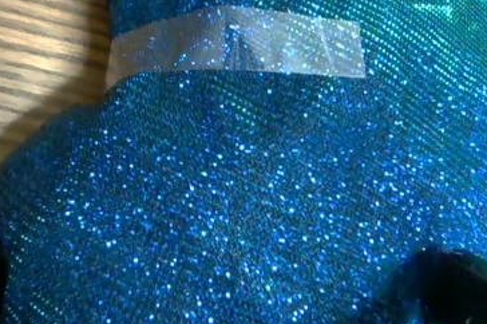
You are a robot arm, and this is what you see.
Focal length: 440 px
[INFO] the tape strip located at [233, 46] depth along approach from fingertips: 2.3 centimeters.
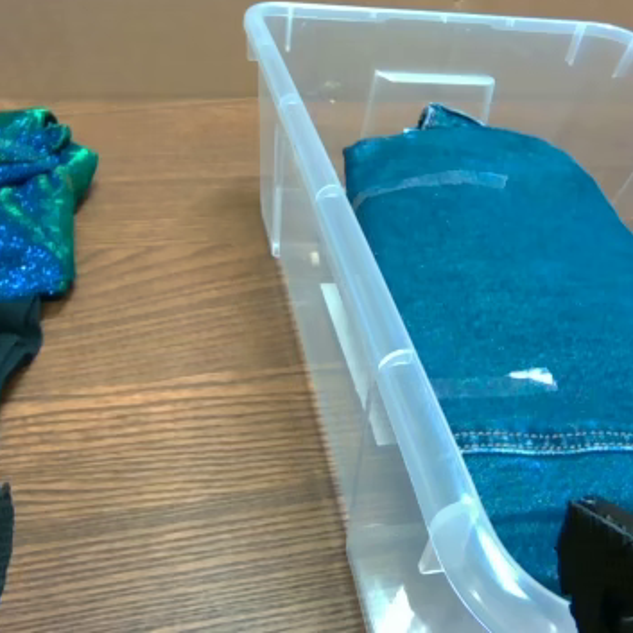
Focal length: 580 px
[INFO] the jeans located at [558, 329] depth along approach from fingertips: 17.3 centimeters.
